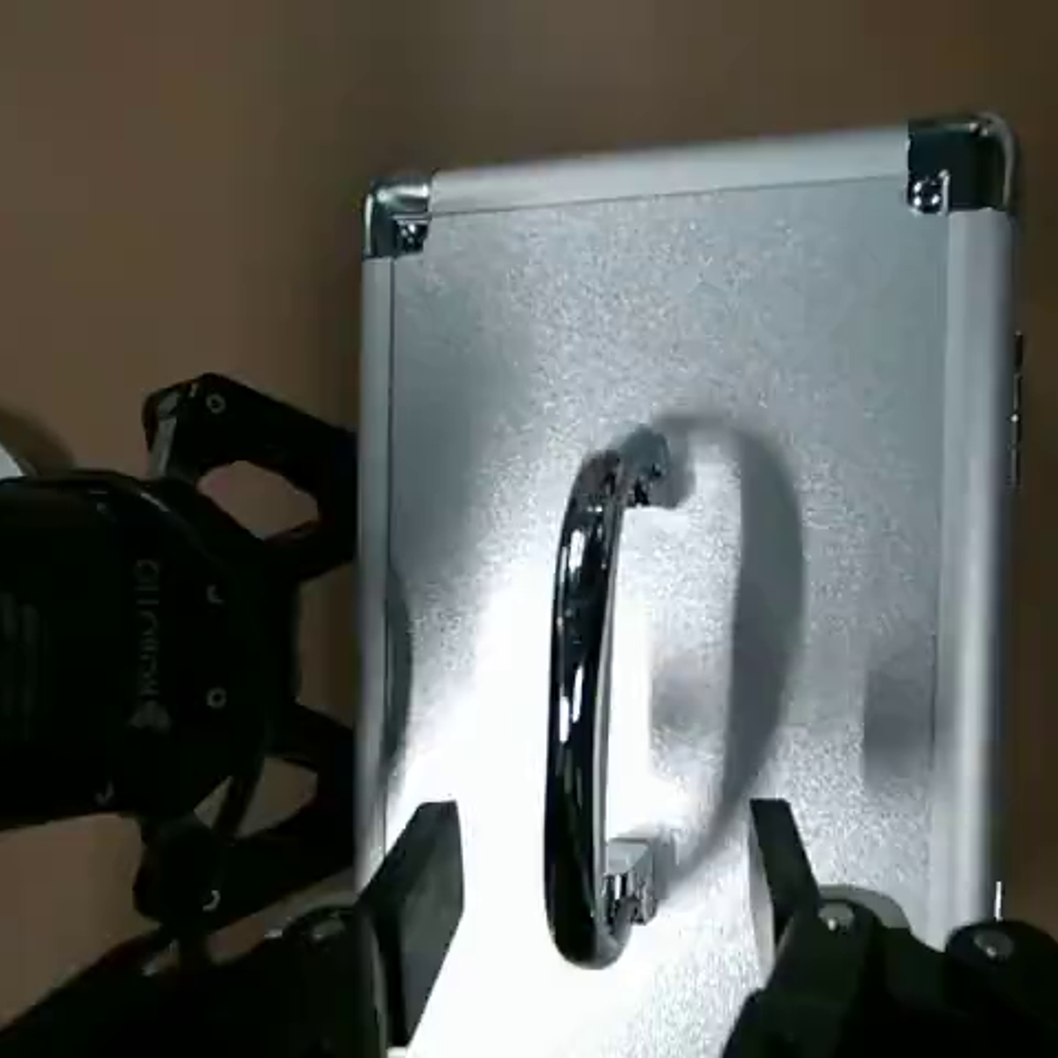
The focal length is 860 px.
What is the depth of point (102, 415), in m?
0.44
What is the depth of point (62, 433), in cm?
44.8
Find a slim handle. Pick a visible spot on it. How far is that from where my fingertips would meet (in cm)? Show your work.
Where the fingertips would meet: pixel (608, 831), depth ≈ 15.6 cm
Slim handle: pixel (591, 706), depth ≈ 14.8 cm
Forward = object depth − fingertip depth = 14.8 − 15.6 = -0.8 cm
Right of the fingertips ≈ -0.2 cm
Down from the fingertips ≈ -2.5 cm
Distance = √(forward² + right² + down²) = √((-0.8)² + (-0.2)² + (-2.5)²) = 2.6 cm
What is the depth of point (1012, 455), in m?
0.17
